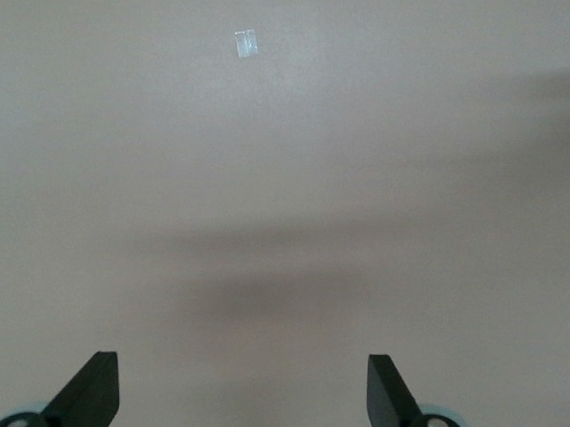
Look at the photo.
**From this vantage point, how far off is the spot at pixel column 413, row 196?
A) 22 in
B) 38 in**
A)

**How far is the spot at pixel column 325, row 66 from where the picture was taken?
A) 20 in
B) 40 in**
A)

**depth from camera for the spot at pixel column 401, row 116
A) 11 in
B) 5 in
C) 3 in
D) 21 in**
D)

